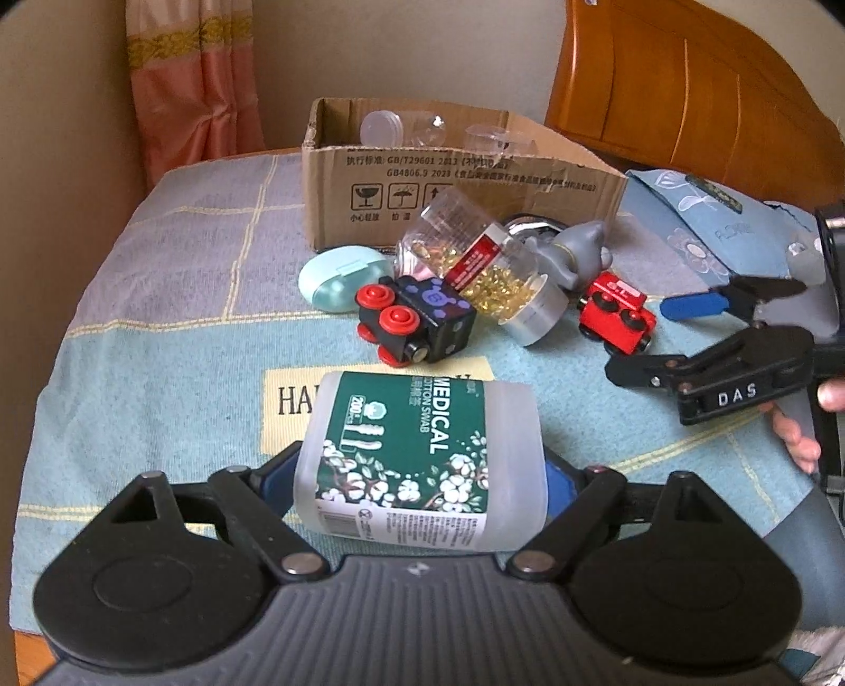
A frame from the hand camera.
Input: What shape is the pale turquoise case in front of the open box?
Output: It is a rounded oval shape.
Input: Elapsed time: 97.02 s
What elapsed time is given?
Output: The elapsed time is 97.02 s.
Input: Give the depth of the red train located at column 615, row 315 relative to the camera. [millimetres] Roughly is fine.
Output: 219 millimetres.
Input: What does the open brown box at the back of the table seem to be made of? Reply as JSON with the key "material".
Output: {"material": "cardboard"}
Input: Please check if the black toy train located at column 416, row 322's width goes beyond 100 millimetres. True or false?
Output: False.
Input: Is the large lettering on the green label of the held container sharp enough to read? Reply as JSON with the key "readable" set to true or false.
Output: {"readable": true}
